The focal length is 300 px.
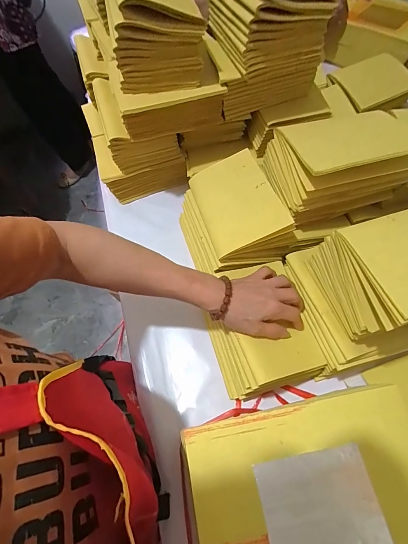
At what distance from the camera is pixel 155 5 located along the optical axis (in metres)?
0.341

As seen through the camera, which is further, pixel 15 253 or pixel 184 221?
pixel 184 221

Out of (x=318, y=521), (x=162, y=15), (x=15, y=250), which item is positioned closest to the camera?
(x=15, y=250)

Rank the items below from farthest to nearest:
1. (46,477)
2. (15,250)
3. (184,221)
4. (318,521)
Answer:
(184,221), (318,521), (15,250), (46,477)

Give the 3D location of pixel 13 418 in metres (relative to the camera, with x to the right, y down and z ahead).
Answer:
(-0.112, 0.085, 0.173)

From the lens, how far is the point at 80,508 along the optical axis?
0.647 feet

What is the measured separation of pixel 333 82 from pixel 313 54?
0.806 feet

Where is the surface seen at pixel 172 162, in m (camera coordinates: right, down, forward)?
(-0.061, -0.213, 0.565)

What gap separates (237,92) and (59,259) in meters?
0.378

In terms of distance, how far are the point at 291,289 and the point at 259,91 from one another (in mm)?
328

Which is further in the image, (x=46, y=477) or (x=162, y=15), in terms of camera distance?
(x=162, y=15)

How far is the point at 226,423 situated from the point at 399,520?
0.167 metres

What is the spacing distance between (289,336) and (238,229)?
0.532ft

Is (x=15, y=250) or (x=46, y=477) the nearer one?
(x=46, y=477)

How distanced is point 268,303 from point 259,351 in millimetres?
64

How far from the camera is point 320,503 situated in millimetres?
281

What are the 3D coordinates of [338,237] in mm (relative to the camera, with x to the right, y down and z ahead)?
(154, -41, 345)

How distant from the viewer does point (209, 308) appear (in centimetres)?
35.9

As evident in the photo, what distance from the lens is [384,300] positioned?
306 millimetres

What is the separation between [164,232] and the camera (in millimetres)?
605

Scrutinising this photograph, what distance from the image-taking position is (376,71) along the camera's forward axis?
24.92 inches

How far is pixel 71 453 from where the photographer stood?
204 mm

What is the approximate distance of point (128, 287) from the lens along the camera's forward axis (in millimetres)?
346
